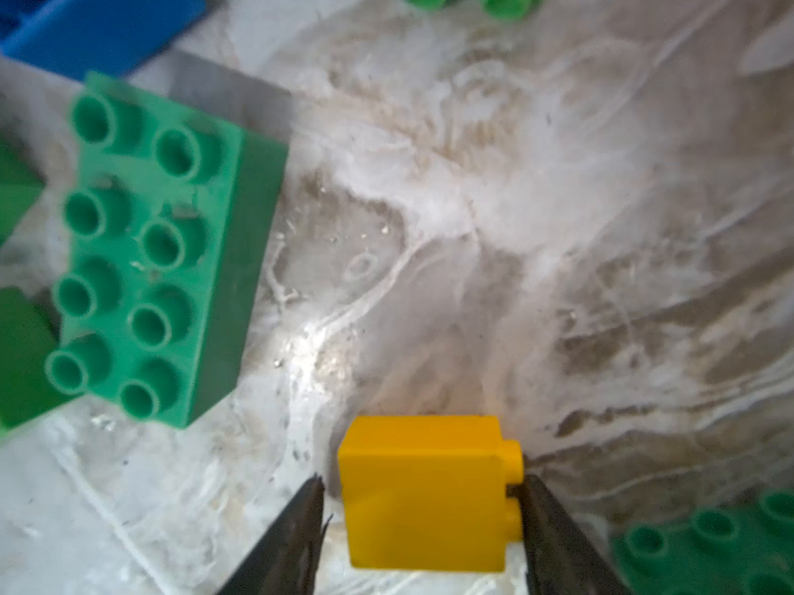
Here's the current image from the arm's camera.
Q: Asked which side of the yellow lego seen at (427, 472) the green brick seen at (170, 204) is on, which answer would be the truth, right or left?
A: Left.
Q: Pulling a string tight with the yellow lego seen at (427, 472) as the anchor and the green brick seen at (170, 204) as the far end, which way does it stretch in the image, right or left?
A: Left.
